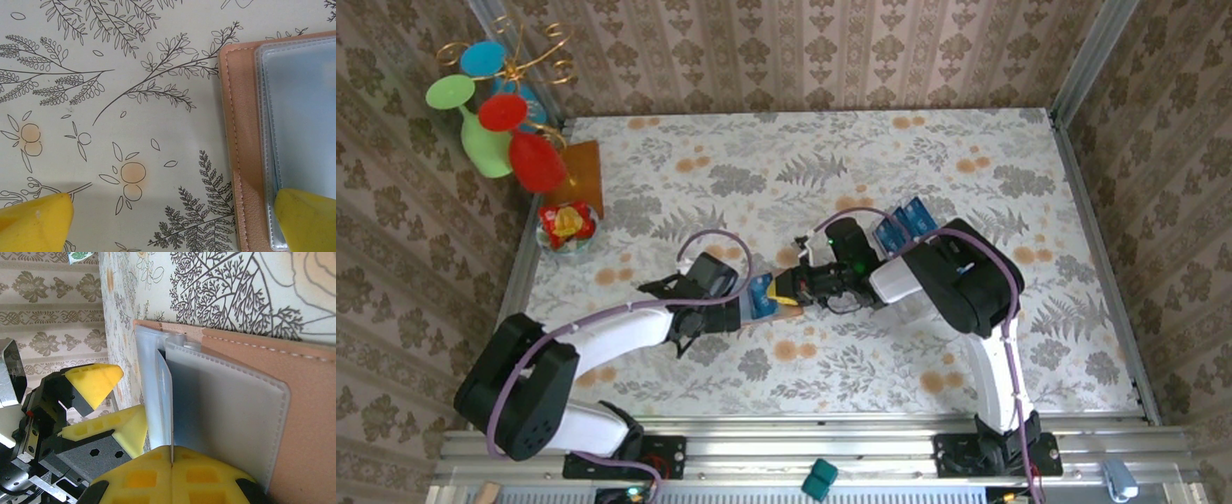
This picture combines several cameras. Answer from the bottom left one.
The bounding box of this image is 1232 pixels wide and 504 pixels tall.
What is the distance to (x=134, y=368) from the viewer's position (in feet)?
0.763

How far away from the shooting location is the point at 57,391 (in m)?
0.230

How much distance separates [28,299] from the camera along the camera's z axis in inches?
19.38

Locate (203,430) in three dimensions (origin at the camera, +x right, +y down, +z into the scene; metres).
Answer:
(0.015, 0.023, 0.088)

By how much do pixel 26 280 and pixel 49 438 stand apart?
19.60 inches

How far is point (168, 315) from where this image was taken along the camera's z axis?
0.392ft

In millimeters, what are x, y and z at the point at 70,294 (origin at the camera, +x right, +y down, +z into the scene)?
(-254, -213, 519)

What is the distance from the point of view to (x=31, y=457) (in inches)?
5.80

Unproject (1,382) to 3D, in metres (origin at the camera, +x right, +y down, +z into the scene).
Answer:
(-0.111, 0.003, 0.134)

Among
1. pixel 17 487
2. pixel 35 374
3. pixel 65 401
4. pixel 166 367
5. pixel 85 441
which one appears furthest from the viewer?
pixel 35 374

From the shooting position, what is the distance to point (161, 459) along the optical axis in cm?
7.6

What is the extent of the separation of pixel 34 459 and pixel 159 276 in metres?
0.157

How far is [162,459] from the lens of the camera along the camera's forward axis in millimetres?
76

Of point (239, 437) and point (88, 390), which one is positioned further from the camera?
point (88, 390)

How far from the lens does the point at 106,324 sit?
18.38 inches

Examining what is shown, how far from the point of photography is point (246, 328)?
2.46 inches

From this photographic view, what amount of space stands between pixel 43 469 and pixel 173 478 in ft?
0.439

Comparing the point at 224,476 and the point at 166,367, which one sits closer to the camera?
the point at 224,476

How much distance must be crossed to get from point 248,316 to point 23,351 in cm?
63.0

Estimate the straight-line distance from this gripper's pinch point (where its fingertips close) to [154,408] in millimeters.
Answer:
45

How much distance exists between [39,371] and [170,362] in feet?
1.966

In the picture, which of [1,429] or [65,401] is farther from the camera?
[65,401]

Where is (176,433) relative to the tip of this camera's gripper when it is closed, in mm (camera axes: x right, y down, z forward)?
(3, -5, 20)

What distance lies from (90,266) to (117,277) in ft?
1.065

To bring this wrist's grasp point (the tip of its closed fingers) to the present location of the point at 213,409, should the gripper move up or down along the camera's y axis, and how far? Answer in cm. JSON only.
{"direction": "up", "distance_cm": 2.3}

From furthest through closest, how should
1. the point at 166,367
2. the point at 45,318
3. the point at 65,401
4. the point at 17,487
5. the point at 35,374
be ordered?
the point at 35,374 → the point at 45,318 → the point at 65,401 → the point at 17,487 → the point at 166,367

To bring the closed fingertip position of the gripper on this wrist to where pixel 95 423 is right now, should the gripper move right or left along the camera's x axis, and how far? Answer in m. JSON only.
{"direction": "left", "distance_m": 0.055}
